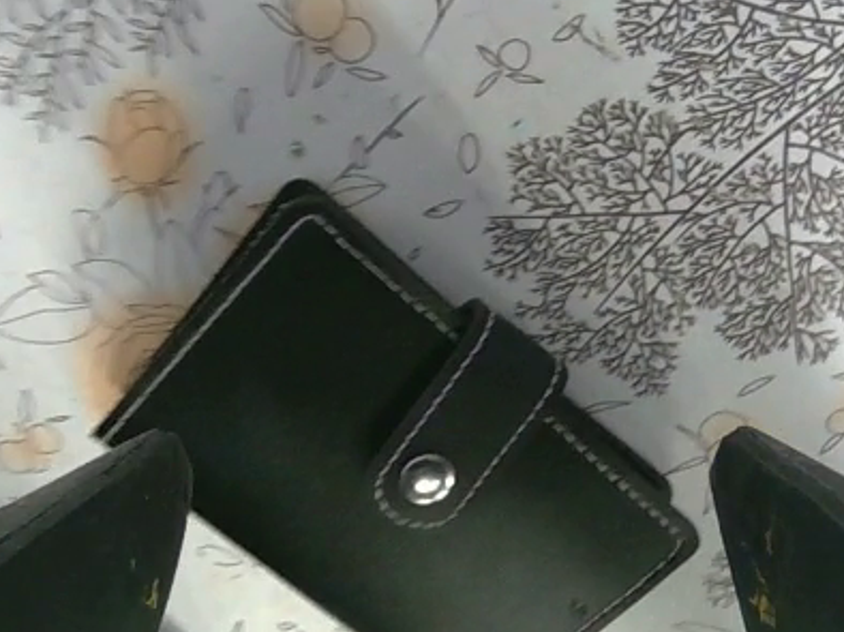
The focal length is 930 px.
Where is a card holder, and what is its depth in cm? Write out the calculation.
Position in the image: (410, 476)
Edges: (197, 298), (614, 616)
Size in pixels = √((614 - 197)² + (616 - 298)²) = 524 px
Real size ≈ 10.6 cm
Depth = focal length × real size / size in pixels = 930 × 10.6 / 524 = 18.8 cm
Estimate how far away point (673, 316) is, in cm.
18.5
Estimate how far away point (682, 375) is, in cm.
19.0
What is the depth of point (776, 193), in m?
0.17
